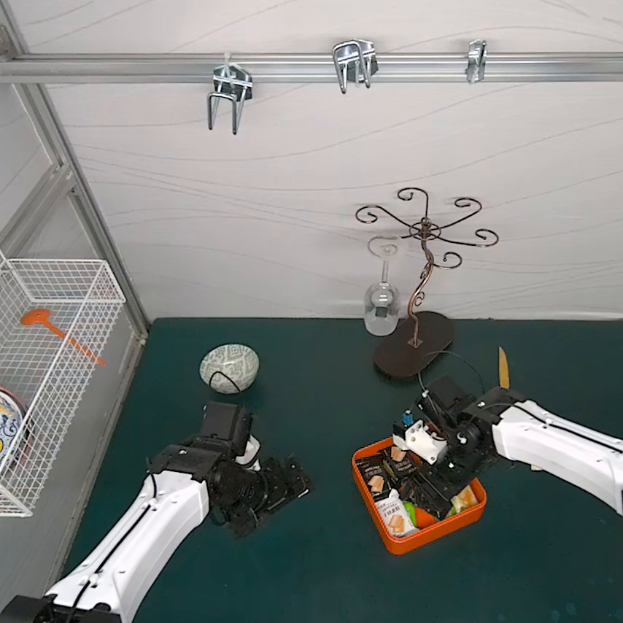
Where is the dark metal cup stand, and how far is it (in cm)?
(419, 337), 116.6 cm
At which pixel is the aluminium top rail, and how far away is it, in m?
(4, 68), 0.791 m
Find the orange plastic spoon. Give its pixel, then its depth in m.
(36, 317), 0.797 m
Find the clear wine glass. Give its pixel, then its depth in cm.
(381, 306), 97.3 cm
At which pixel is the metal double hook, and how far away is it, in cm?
(231, 80), 79.9 cm
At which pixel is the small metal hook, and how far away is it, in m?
(475, 69), 0.793 m
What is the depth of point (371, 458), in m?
0.982
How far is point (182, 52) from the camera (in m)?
0.826
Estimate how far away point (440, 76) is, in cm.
80.6
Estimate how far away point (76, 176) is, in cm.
95.8
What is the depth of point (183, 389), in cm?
107.3
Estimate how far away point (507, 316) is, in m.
1.273
